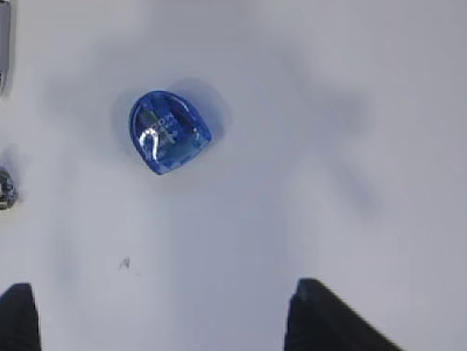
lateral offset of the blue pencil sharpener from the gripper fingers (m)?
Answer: 0.008 metres right or so.
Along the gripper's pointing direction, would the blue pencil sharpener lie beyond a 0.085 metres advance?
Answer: Yes.
